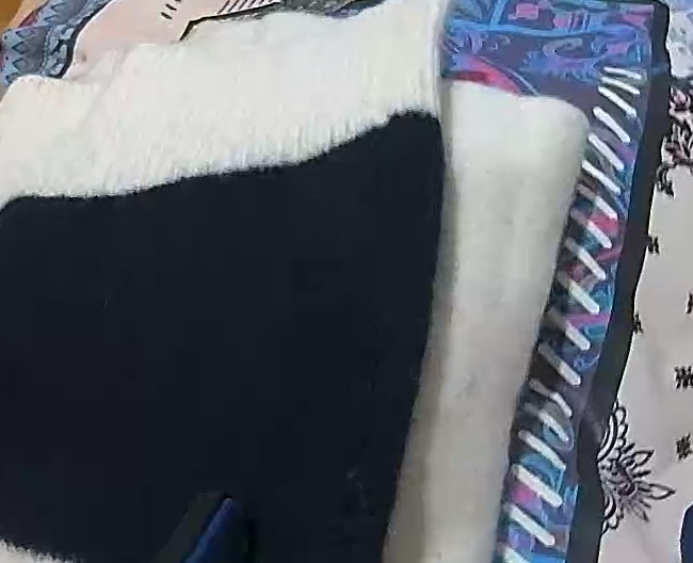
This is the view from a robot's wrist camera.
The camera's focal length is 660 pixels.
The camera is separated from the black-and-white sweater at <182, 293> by 5.5 inches.
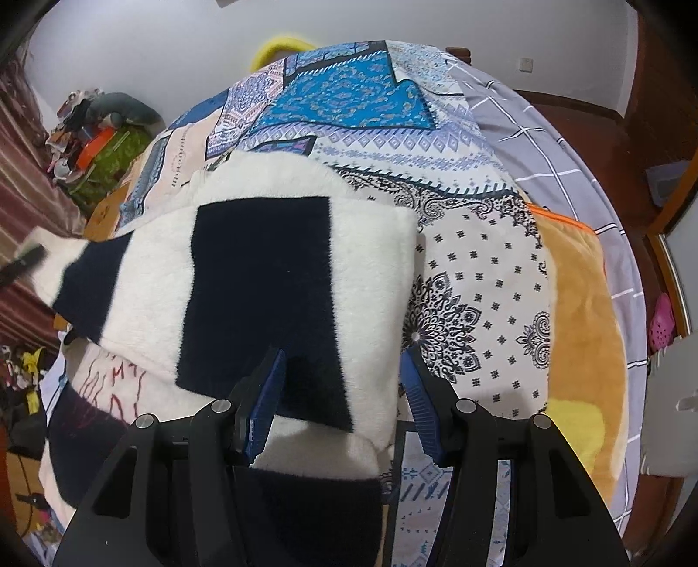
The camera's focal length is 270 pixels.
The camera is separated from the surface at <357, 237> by 6.6 inches.
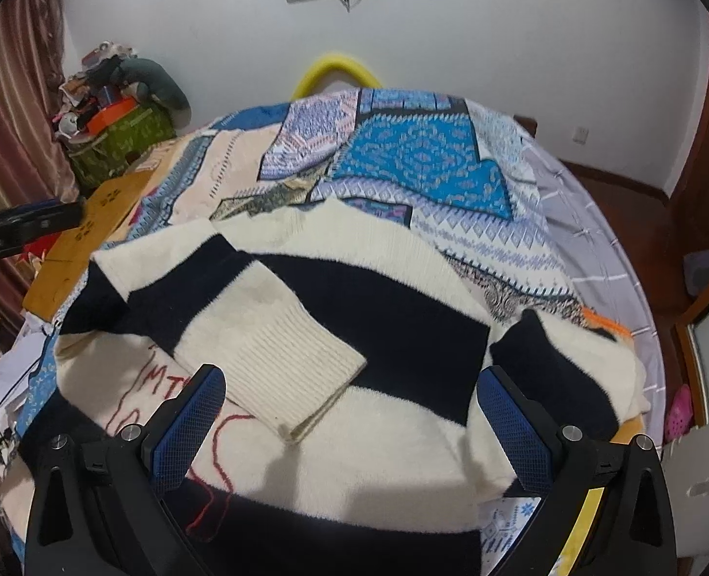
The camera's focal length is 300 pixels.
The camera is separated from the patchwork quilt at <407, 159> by 17.1 inches.
